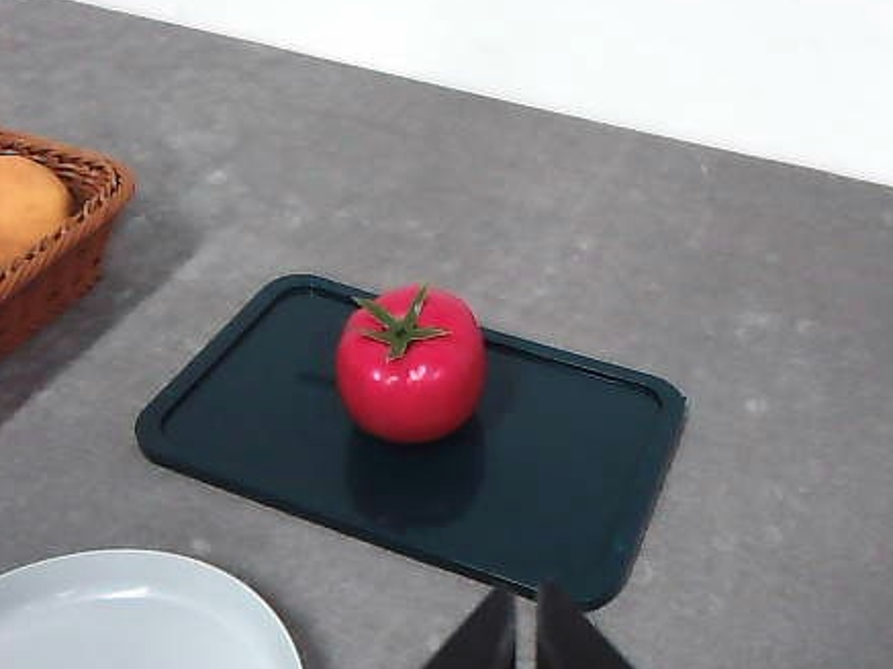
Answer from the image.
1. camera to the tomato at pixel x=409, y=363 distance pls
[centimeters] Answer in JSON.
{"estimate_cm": 45.2}
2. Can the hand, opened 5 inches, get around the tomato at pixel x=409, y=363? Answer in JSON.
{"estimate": true}
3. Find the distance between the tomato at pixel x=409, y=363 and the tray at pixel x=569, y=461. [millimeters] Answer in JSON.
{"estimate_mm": 102}
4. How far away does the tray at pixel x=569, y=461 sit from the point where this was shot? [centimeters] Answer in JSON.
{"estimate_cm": 49.0}
